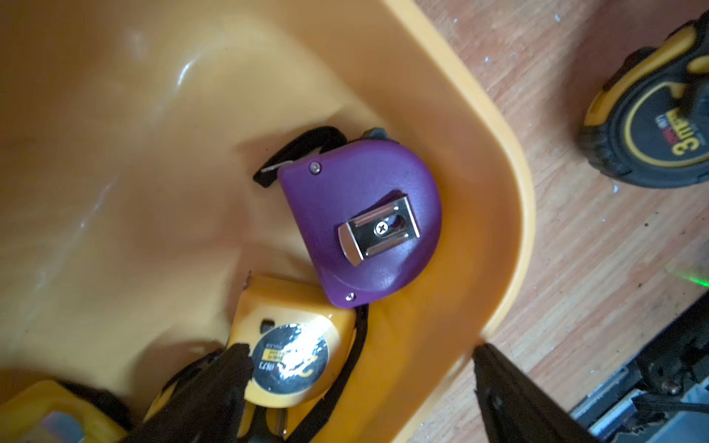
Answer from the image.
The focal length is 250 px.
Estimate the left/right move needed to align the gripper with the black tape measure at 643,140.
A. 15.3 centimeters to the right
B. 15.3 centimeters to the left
A
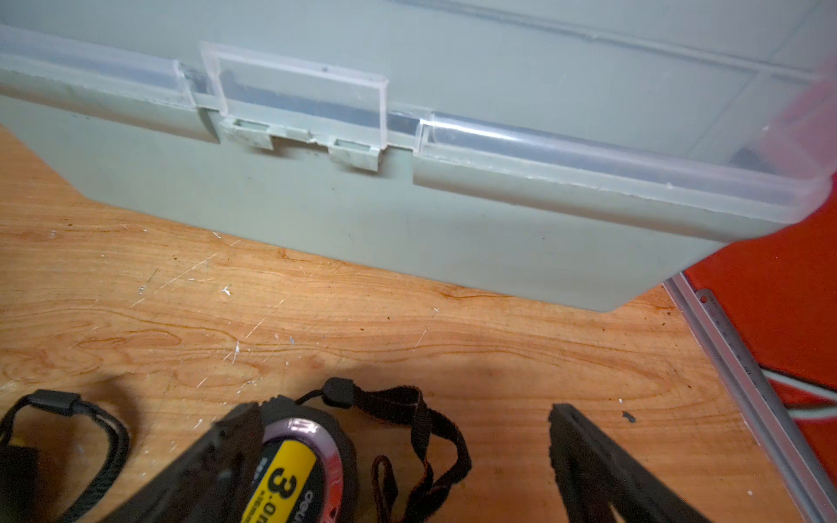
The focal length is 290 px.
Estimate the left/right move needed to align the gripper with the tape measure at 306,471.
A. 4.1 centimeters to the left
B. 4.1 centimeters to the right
A
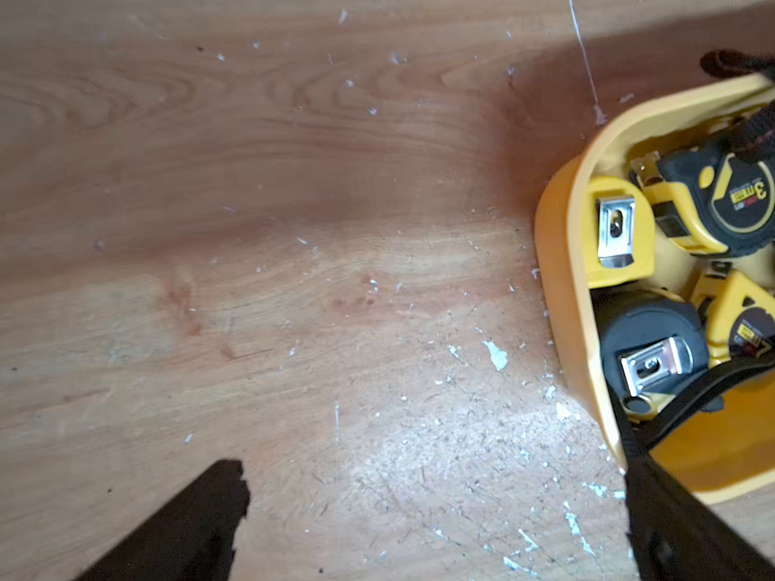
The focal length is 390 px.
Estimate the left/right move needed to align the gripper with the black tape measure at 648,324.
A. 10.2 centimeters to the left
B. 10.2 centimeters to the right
B
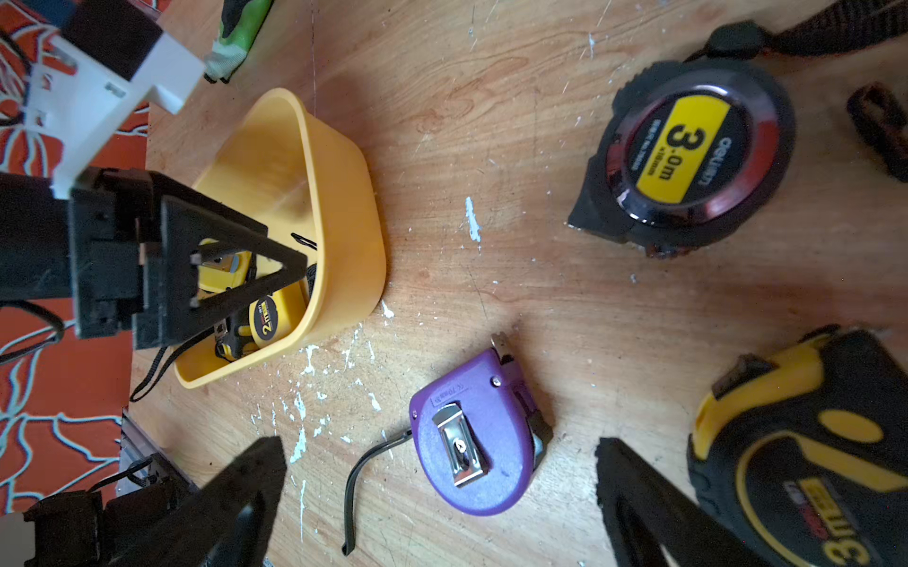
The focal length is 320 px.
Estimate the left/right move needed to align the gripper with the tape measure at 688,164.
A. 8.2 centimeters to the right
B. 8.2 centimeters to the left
A
